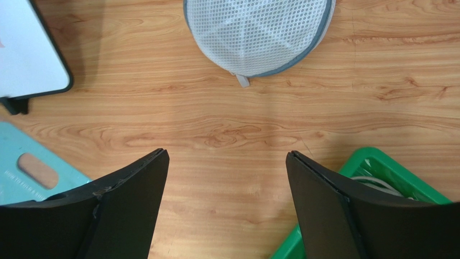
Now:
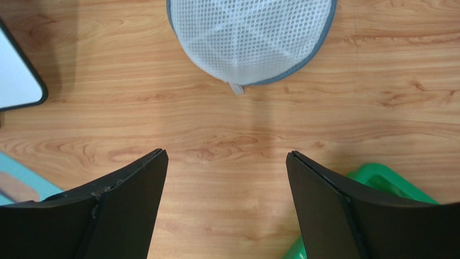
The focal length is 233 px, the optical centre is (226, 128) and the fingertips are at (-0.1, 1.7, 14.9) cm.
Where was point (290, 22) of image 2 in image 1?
[291, 16]
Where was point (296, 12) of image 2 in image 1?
[296, 8]
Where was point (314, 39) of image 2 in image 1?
[312, 32]
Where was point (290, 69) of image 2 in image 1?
[291, 60]
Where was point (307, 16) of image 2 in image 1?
[305, 11]
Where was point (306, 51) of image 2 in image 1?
[305, 43]
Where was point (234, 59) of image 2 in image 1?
[241, 50]
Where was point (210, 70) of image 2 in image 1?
[220, 61]
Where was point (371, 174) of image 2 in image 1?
[365, 156]
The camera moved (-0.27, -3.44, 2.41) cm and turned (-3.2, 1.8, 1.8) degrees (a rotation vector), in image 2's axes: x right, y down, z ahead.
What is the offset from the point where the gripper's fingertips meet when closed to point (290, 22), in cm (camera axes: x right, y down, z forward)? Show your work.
In image 1: (291, 16)
Lens distortion: small
Without the rotation = (291, 16) rotated by (3.2, -1.8, -1.8) degrees = (281, -1)
Shift in y = -1 − 22 = -23 px
Pixels from centre = -1 − 128 = -129 px
Depth = (focal length × move down − pixels from centre × move ahead) / shift = (233 × (-3.44) − (-129) × 2.41) / (-23) = (-801.52 − (-310.89)) / (-23) = -490.63 / (-23) = 21.3 cm
Right of the camera = (x − centre x) × depth / focal length = (290 − 226) × 21.3 / 233 = 5.9 cm
Down from the camera = (y − centre y) × depth / focal length = (22 − 128) × 21.3 / 233 = -9.7 cm
Offset = (right, down, depth) − fingertips = (5.9, -9.7, 21.3) − (-0.1, 1.7, 14.9) = (6.0, -11.4, 6.4) cm
Between the fingers? no
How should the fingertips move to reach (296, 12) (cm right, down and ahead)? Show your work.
In image 1: (296, 8)
Lens distortion: small
Without the rotation = (296, 8) rotated by (3.2, -1.8, -1.8) degrees = (286, -10)
Shift in y = -10 − 12 = -22 px
Pixels from centre = -10 − 128 = -138 px
Depth = (focal length × move down − pixels from centre × move ahead) / shift = (233 × (-3.44) − (-138) × 2.41) / (-22) = (-801.52 − (-332.58)) / (-22) = -468.94 / (-22) = 21.3 cm
Right of the camera = (x − centre x) × depth / focal length = (296 − 226) × 21.3 / 233 = 6.4 cm
Down from the camera = (y − centre y) × depth / focal length = (12 − 128) × 21.3 / 233 = -10.6 cm
Offset = (right, down, depth) − fingertips = (6.4, -10.6, 21.3) − (-0.1, 1.7, 14.9) = (6.5, -12.3, 6.4) cm
Between the fingers? no
